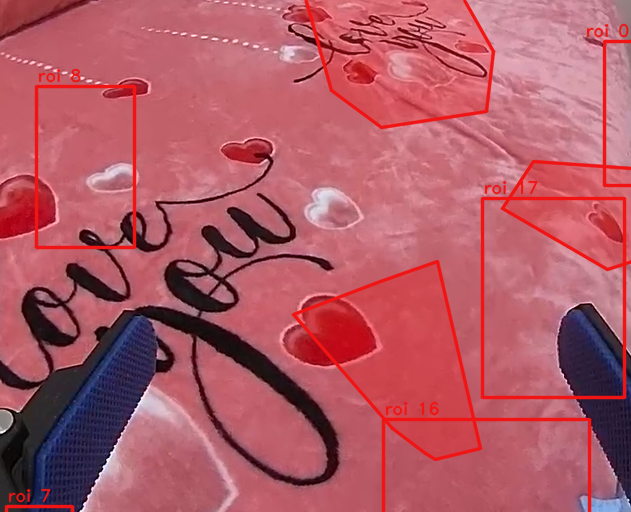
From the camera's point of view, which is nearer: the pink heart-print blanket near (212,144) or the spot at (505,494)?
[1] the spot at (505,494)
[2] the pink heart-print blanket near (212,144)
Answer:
[1]
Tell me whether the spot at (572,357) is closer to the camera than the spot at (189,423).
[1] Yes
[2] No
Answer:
[1]
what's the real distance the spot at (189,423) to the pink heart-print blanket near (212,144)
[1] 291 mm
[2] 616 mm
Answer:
[1]
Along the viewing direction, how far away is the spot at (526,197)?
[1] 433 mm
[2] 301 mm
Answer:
[1]
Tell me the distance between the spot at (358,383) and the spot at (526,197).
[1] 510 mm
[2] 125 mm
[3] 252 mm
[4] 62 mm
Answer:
[3]
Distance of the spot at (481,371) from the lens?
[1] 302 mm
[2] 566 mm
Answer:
[1]
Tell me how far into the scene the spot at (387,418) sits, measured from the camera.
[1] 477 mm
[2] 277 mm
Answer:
[2]
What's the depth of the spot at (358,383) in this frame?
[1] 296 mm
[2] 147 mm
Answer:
[1]
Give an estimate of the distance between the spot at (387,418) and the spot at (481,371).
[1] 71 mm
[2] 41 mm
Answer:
[1]
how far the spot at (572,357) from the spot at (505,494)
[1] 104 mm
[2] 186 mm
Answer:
[2]
